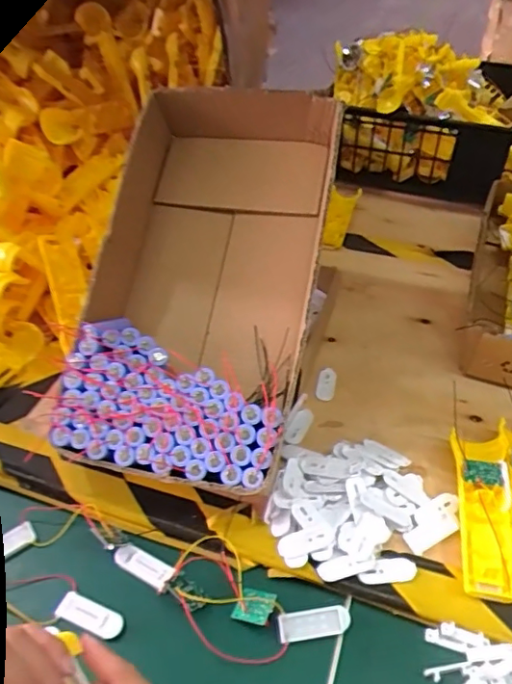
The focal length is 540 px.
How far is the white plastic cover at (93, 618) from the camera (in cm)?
45.5
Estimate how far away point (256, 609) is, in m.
0.45
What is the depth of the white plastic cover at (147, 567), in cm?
48.4
